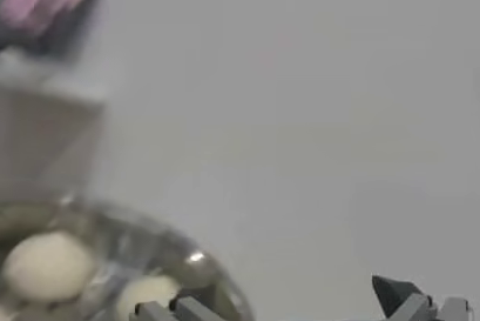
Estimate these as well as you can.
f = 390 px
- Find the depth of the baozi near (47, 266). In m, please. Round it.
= 0.37
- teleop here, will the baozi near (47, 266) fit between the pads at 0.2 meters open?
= yes
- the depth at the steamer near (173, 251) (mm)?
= 444
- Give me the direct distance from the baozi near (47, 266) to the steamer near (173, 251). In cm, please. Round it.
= 13
